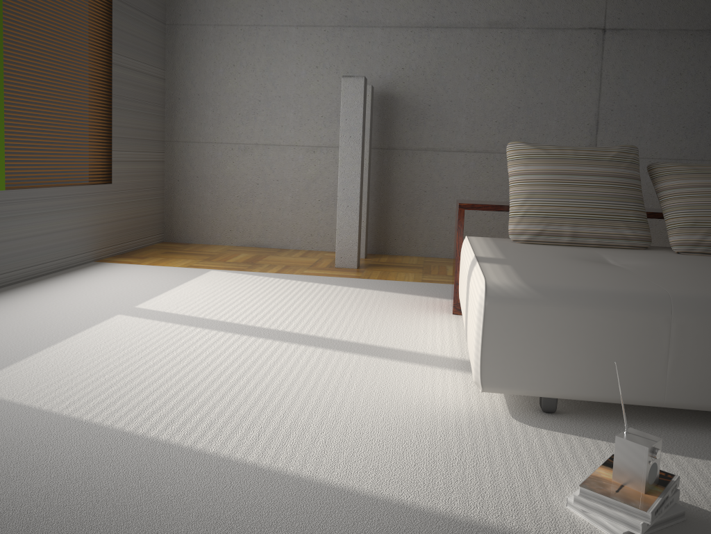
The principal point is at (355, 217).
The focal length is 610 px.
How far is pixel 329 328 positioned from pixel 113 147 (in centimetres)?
316

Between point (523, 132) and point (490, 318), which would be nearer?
point (490, 318)

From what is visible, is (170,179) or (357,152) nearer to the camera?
(357,152)

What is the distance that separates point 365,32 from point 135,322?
3.92 meters

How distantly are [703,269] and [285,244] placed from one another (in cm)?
437

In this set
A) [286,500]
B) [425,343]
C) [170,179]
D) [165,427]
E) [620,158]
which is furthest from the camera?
[170,179]

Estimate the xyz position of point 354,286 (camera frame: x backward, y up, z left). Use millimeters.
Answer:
(-4713, -524, 8)

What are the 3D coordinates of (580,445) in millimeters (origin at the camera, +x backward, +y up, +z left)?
(-2140, -792, -783)

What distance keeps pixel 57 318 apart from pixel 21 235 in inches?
47.7

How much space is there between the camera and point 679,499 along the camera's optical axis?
1809 mm

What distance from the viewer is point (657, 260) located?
10.1ft

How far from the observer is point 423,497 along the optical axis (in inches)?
69.6

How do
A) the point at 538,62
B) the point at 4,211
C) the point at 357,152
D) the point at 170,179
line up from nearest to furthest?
1. the point at 4,211
2. the point at 357,152
3. the point at 538,62
4. the point at 170,179

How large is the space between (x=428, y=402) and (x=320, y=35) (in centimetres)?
466

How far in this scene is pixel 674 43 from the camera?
5845mm

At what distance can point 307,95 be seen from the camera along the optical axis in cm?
635

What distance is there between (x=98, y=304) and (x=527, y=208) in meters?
2.68

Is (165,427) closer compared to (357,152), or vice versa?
(165,427)

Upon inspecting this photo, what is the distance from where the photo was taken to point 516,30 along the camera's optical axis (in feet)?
19.8

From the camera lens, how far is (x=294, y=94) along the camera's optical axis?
6.36m

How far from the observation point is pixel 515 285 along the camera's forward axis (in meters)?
2.33

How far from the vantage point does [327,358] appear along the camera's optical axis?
2.97 m

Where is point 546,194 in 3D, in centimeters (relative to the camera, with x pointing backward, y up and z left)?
(-356, 14, -111)
